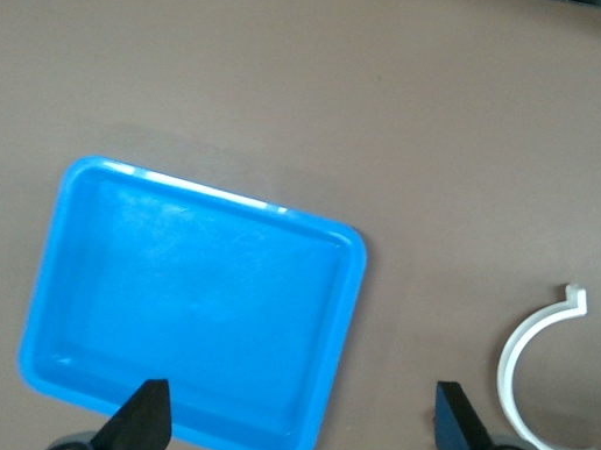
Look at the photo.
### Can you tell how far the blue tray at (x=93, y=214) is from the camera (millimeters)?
approximately 520 mm

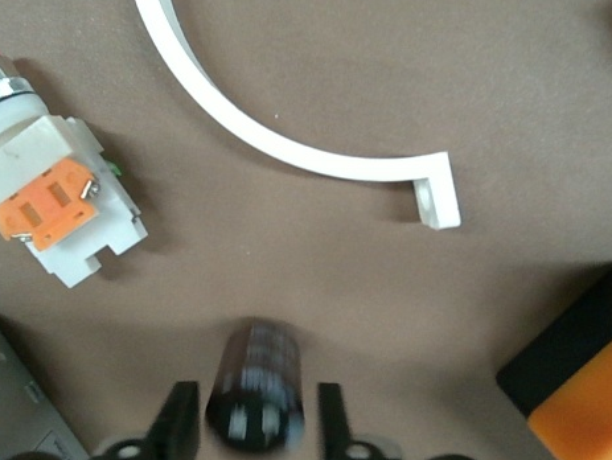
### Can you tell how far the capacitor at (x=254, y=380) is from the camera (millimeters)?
approximately 147 mm

